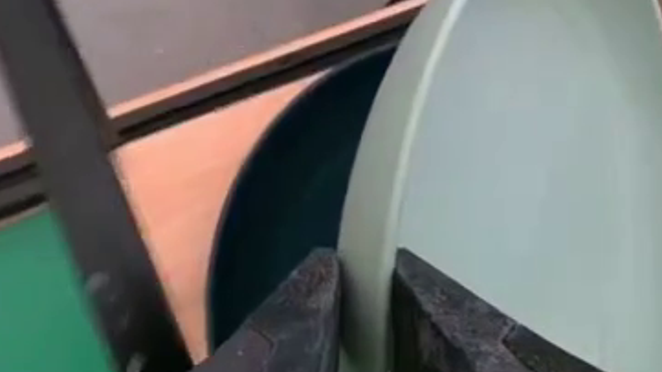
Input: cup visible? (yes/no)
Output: No
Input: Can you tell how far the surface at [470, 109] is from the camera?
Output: 0.146 m
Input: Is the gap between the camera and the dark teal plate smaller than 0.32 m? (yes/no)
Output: Yes
